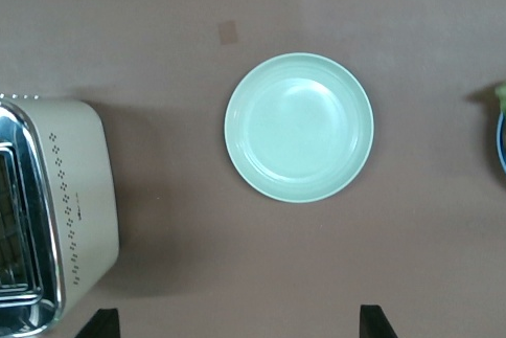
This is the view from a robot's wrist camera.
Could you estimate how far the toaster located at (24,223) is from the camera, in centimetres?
40.1 centimeters
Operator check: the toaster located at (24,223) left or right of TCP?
left
